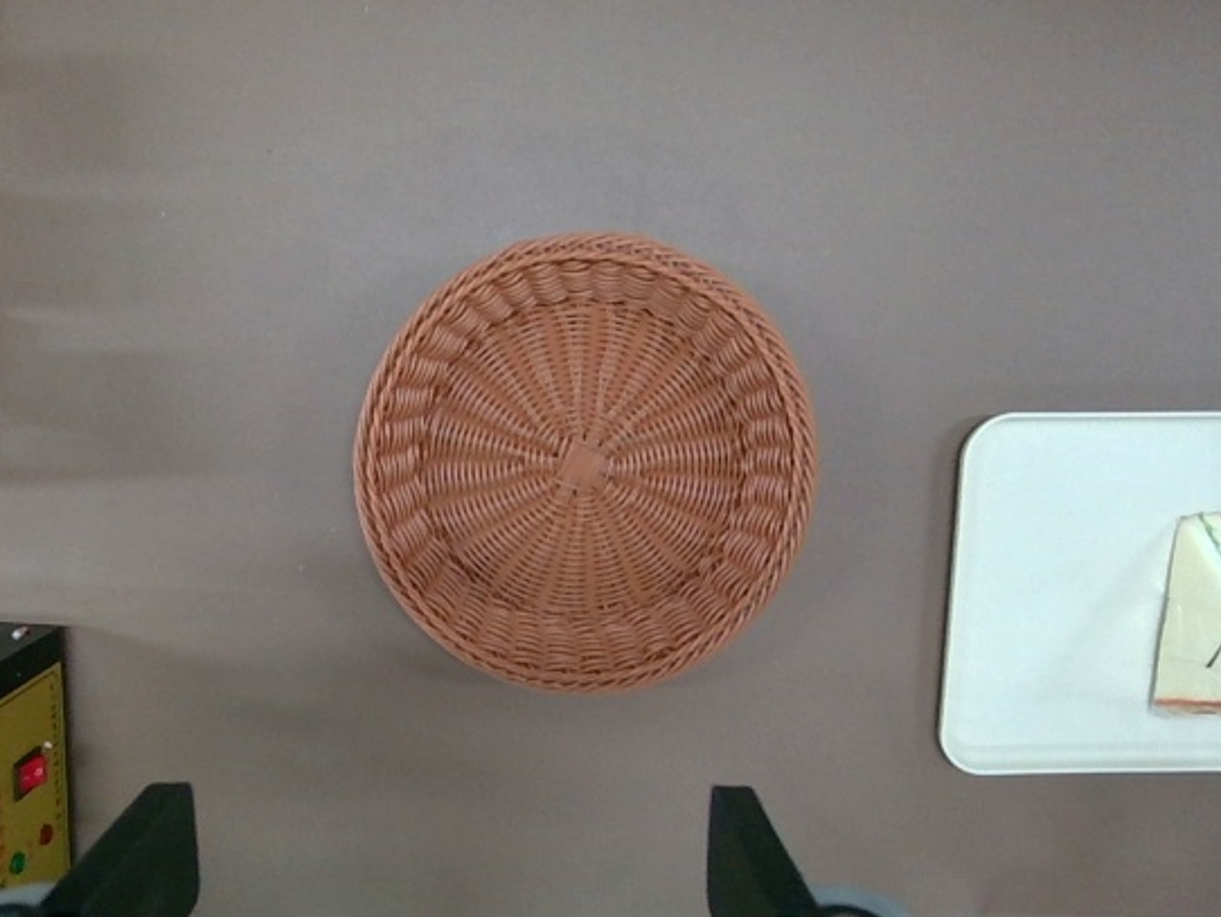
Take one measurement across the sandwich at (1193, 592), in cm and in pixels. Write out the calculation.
Real size ≈ 15.0 cm
Opposite edges: (1193, 514), (1193, 713)
Size in pixels = 713 − 514 = 199 px
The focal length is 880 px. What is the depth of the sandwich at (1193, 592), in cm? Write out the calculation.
Depth = focal length × real size / size in pixels = 880 × 15.0 / 199 = 66.3 cm
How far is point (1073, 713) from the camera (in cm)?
64.3
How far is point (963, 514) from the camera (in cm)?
61.4
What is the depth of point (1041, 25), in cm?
56.5
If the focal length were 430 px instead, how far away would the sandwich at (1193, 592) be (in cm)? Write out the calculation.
Depth = focal length × real size / size in pixels = 430 × 15.0 / 199 = 32.4 cm
